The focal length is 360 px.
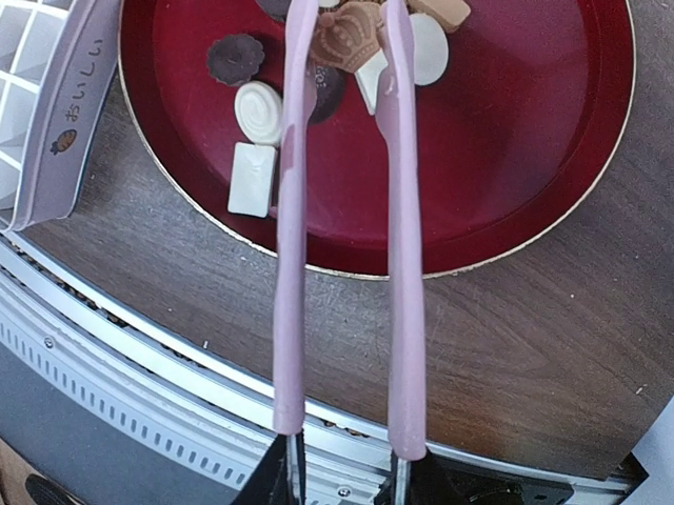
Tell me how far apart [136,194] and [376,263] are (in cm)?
15.4

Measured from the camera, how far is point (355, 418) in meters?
0.23

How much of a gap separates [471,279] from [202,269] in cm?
16.3

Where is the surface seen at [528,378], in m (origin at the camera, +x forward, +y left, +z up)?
(0.222, -0.133, -0.092)

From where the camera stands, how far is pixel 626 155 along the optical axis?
180 millimetres

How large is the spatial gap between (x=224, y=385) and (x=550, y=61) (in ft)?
0.98

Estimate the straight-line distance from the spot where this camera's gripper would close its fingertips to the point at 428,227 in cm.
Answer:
13.1

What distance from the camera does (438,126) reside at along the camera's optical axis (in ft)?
0.60

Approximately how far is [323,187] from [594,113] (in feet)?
0.57

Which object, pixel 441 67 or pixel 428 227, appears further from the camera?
pixel 428 227

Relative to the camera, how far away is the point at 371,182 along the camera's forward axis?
7.49 inches

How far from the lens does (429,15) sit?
0.15 meters

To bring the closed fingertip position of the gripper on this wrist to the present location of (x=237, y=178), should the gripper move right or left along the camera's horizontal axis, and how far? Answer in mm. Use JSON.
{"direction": "left", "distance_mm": 55}

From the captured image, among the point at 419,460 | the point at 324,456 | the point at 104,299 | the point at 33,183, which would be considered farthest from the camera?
the point at 324,456

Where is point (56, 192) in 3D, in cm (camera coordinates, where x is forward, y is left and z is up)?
(17.4, 18.1, 3.7)

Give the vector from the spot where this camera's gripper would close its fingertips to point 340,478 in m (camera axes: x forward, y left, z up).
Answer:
(0.151, 0.003, -0.126)

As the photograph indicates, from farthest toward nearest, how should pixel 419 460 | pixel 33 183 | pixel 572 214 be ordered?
pixel 572 214
pixel 33 183
pixel 419 460

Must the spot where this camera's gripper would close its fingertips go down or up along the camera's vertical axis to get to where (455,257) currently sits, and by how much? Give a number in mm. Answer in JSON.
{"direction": "up", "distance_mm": 51}

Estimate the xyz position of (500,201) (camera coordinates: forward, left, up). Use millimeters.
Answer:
(190, -91, 28)

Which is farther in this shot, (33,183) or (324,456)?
(324,456)

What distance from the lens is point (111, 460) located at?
256 millimetres

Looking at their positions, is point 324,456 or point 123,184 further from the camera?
point 324,456

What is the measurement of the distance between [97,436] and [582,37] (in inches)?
19.61

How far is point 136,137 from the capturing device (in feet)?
0.62

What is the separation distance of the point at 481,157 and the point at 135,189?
20.9cm

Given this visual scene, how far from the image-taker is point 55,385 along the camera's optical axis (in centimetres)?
23.7

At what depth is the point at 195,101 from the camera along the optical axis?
0.18m
